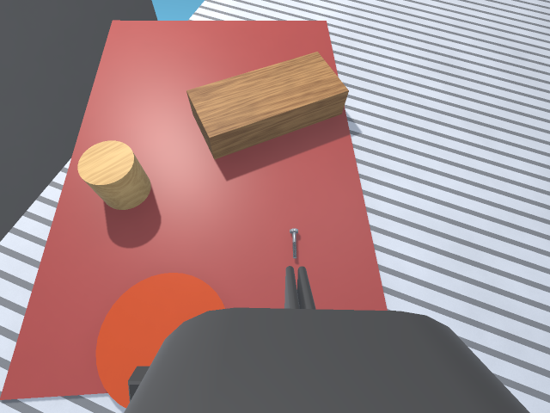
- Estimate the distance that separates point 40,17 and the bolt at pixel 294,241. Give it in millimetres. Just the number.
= 571
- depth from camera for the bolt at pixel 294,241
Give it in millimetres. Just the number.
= 250
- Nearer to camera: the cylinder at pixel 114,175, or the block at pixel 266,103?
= cylinder
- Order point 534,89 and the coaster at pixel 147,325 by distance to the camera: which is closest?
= coaster at pixel 147,325
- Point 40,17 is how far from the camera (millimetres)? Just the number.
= 499
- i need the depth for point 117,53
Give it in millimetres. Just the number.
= 352
